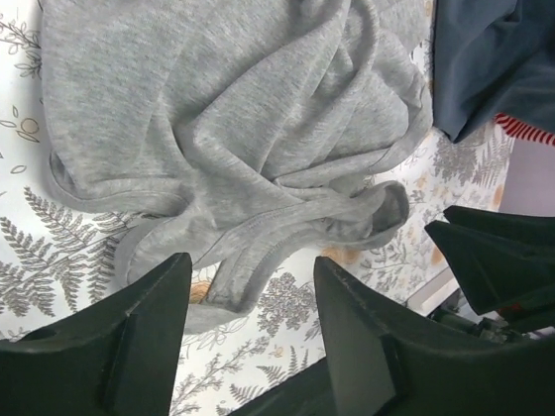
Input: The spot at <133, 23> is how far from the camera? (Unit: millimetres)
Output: 169
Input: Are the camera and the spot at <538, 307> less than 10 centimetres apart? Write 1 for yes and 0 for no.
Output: 0
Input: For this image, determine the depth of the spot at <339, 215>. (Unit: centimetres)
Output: 33.2
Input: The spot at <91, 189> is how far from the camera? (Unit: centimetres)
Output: 19.2
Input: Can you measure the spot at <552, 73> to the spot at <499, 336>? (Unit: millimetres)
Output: 309
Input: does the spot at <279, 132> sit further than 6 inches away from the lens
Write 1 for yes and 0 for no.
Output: 1
